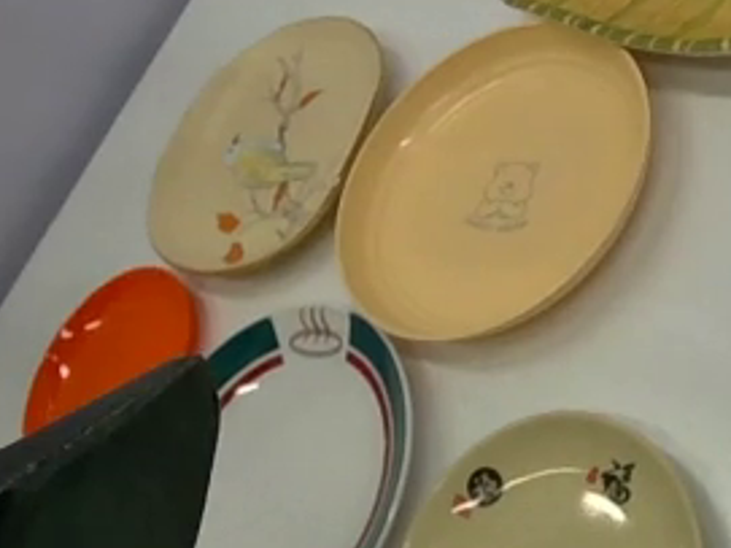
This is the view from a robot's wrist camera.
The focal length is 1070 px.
I want the one farther from the camera, the spot at pixel (x=592, y=233) or the spot at pixel (x=82, y=365).
(1) the spot at pixel (x=592, y=233) (2) the spot at pixel (x=82, y=365)
2
the spot at pixel (x=589, y=12) further from lens than the spot at pixel (x=165, y=452)
(1) No (2) Yes
2
Can you measure the spot at pixel (x=165, y=452) to the spot at pixel (x=503, y=49)?
(1) 306 mm (2) 877 mm (3) 181 mm (4) 518 mm
4
Which one is more in the foreground, the spot at pixel (x=405, y=209) or the spot at pixel (x=76, y=360)?
(1) the spot at pixel (x=405, y=209) (2) the spot at pixel (x=76, y=360)
1
camera to the spot at pixel (x=503, y=49) distance pls
(1) 616 mm (2) 1304 mm
1
